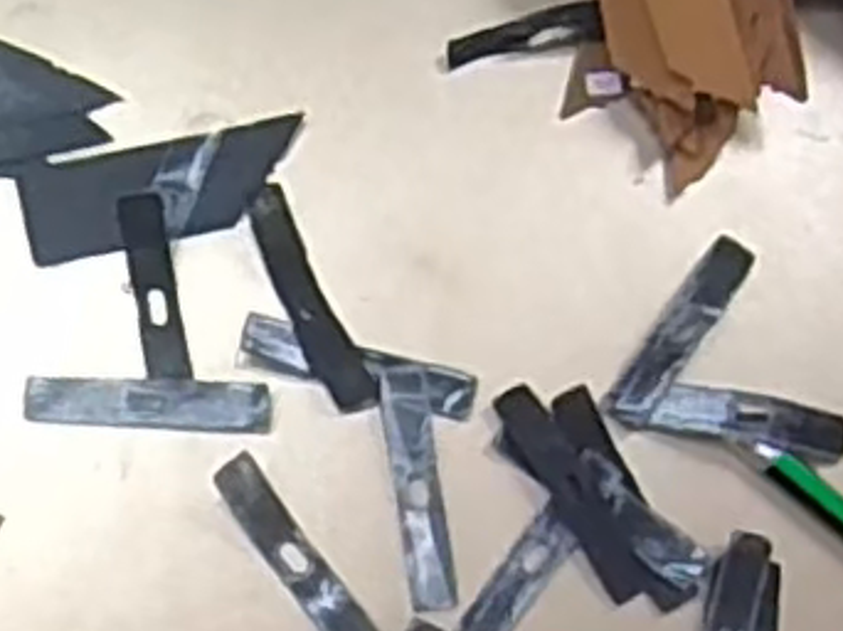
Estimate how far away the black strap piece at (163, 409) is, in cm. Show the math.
Endpoints: (23, 396), (272, 409)
Physical size ≈ 5.5 cm
Size in the image = √((272 − 23)² + (409 − 396)²) = 249 px
Focal length ≈ 1400 px
Distance = focal length × physical size / size in the image = 1400 × 5.5 / 249 = 30.9 cm
